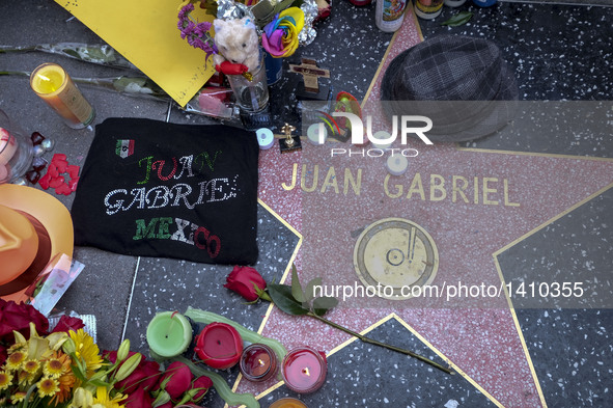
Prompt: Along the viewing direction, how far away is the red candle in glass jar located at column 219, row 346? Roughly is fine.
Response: 172 centimetres

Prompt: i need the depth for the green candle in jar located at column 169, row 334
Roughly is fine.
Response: 172 centimetres

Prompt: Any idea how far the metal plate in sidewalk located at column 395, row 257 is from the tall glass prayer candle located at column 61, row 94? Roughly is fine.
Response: 84 centimetres

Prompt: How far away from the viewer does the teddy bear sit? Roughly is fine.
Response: 167 centimetres

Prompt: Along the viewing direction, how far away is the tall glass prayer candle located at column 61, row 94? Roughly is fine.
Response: 183 centimetres

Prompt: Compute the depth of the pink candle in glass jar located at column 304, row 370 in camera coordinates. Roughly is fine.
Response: 171 centimetres

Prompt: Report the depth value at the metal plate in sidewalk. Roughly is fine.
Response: 181 centimetres

